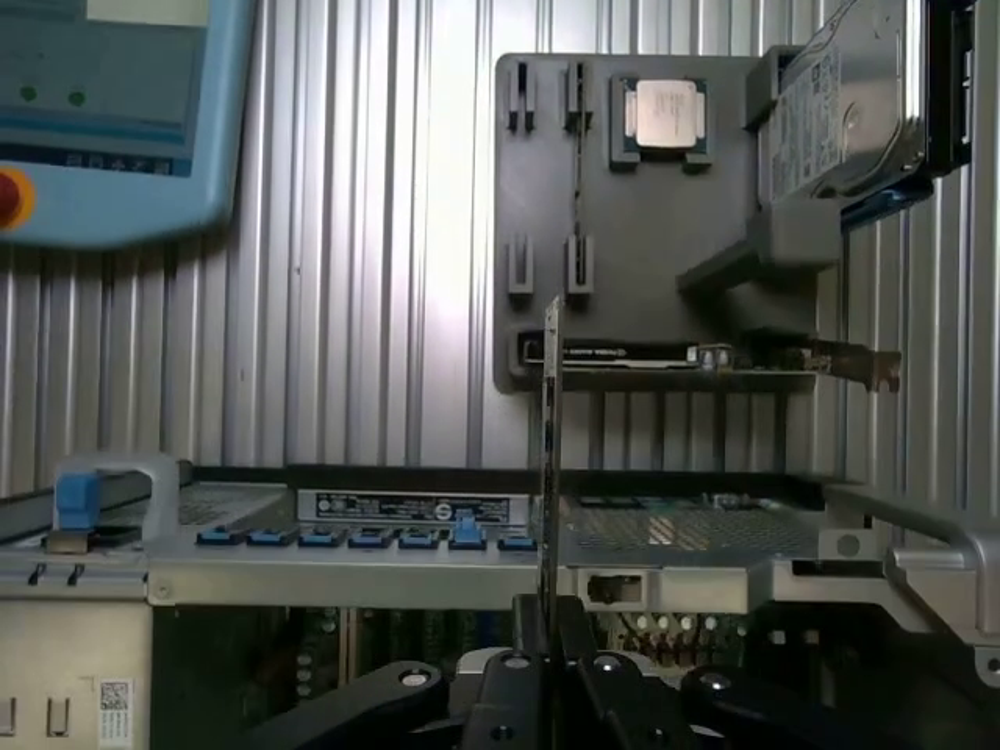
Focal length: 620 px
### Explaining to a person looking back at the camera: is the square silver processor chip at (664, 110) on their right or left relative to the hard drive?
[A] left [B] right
B

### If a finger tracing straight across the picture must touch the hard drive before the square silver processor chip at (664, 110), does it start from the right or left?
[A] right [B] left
A

